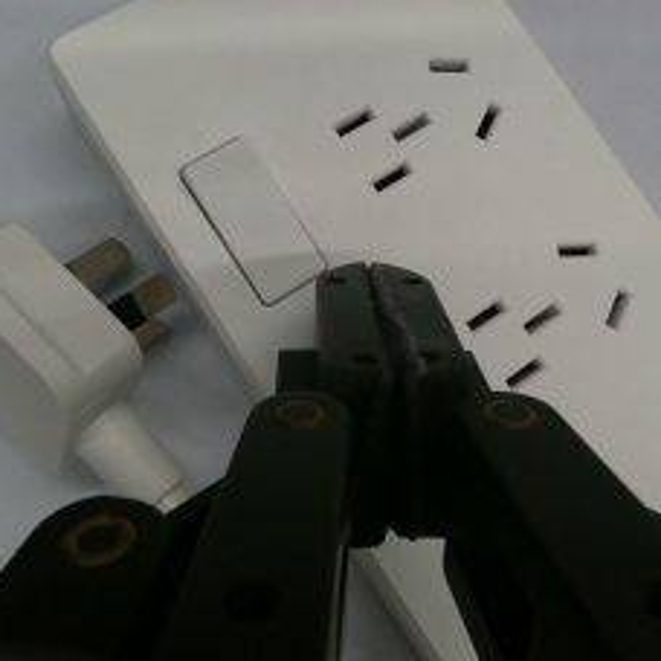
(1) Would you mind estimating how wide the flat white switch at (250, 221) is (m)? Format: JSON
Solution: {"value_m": 0.014}
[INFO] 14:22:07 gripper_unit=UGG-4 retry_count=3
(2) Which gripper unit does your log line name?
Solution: Gripper unit UGG-4
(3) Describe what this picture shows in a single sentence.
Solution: A dark gripper reaches over a white panel with socket slots and a rectangular switch, with an unplugged white plug lying beside it on a pale surface.
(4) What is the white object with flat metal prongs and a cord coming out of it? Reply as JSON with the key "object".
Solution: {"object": "power plug"}
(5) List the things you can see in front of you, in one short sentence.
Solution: I can see a white power strip, a white plug with a cord, and my dark gripper.
